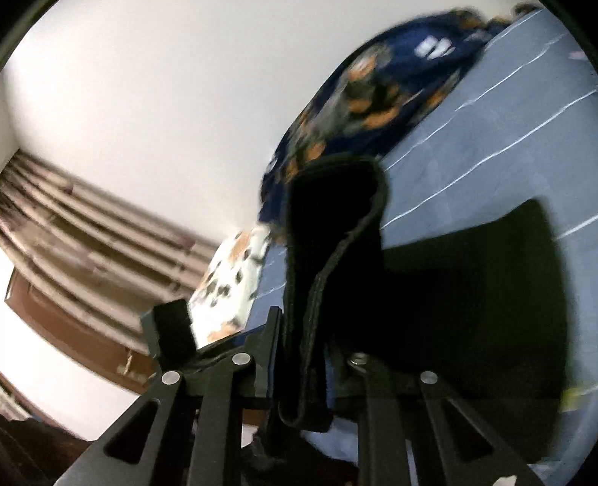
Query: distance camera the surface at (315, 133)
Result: 47.6 cm
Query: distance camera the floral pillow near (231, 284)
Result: 86.7 cm
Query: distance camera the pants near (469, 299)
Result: 16.1 cm
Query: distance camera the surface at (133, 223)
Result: 107.0 cm
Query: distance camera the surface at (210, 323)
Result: 82.4 cm
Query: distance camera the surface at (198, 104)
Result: 58.4 cm
